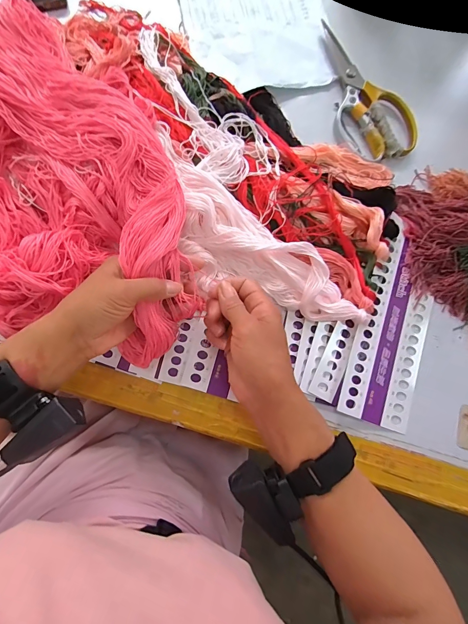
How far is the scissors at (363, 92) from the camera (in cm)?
41.6
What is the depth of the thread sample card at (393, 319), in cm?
36.3
